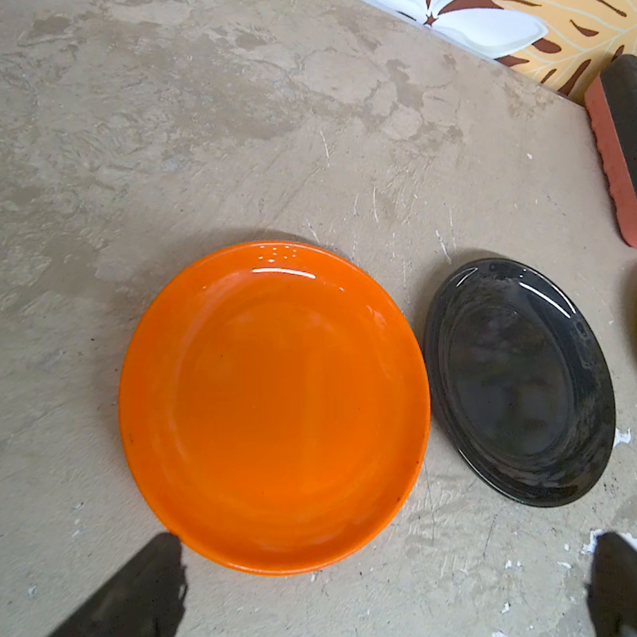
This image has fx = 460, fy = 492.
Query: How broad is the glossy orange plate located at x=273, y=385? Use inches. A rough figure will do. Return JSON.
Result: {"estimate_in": 6}
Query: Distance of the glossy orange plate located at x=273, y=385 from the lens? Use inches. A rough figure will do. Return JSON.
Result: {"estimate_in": 9}
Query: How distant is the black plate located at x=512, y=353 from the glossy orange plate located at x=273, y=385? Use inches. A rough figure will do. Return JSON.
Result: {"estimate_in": 6}
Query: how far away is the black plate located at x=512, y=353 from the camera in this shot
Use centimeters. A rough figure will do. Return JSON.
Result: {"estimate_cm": 30}
